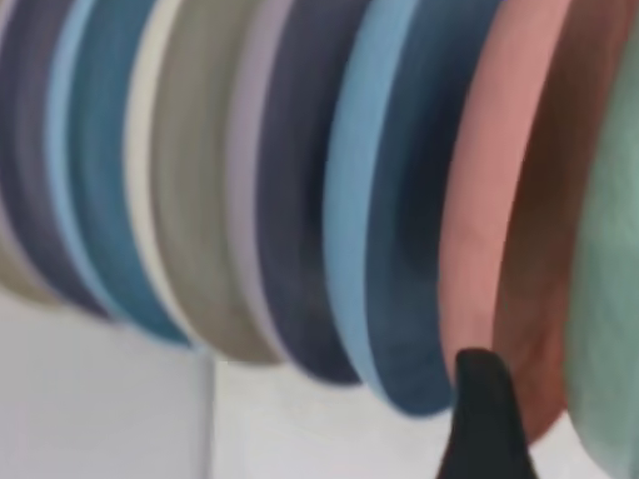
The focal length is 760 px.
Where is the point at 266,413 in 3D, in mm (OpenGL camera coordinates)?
(-46, -154, -682)

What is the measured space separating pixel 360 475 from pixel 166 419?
24.7 centimetres

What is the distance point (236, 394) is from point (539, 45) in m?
0.580

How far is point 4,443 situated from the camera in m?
0.692

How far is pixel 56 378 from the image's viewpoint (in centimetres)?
71.4

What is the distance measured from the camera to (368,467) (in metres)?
0.606

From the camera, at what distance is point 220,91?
0.239 meters

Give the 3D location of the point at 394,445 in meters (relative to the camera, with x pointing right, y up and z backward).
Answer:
(0.057, -0.158, -0.585)

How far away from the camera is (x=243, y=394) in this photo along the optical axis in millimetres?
699

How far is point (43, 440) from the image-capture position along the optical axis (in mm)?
711

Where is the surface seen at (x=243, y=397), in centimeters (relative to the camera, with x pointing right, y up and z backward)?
(-6.9, -14.3, -70.0)

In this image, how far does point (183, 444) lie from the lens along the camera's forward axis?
2.587 ft

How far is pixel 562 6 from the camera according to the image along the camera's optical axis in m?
0.170

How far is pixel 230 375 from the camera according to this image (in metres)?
0.707
